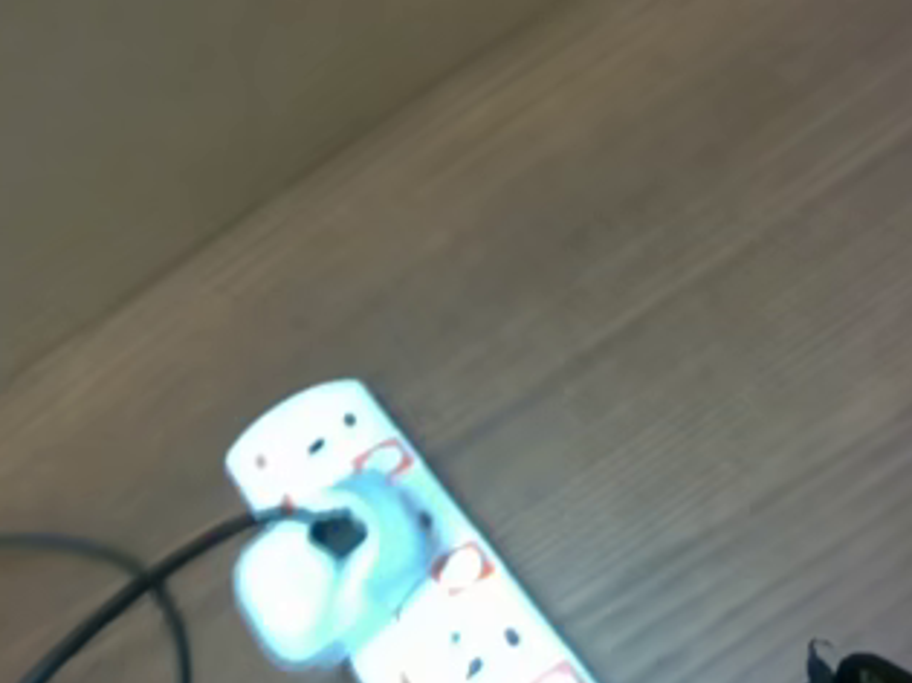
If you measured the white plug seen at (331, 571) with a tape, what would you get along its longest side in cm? 7.1 centimeters
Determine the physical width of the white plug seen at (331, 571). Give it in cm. 4.9 centimeters
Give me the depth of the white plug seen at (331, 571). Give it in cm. 32.6 centimeters
